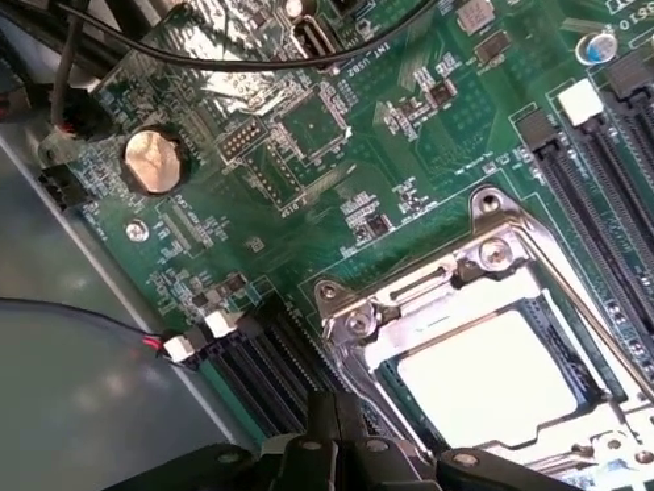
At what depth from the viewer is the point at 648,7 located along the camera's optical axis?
127 mm

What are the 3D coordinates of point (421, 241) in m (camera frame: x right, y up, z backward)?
(0.028, 0.001, -0.158)

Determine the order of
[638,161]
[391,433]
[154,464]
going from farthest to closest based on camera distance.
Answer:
[391,433] > [154,464] > [638,161]

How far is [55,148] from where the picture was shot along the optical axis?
0.176m

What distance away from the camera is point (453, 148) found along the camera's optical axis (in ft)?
0.482

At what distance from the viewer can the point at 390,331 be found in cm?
16.2

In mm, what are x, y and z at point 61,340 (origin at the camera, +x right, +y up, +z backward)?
(-83, -29, -154)

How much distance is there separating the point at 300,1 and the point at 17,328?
0.120 m

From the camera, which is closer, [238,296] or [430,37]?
[430,37]

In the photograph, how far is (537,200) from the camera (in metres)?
0.146

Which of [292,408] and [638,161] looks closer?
[638,161]

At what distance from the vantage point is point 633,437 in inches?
6.27

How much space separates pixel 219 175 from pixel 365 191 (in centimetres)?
4.7

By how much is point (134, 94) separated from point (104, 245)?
0.057m

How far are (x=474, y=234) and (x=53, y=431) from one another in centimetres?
13.1

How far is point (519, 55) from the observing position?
0.446 feet

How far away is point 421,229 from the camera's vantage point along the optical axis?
15.7cm
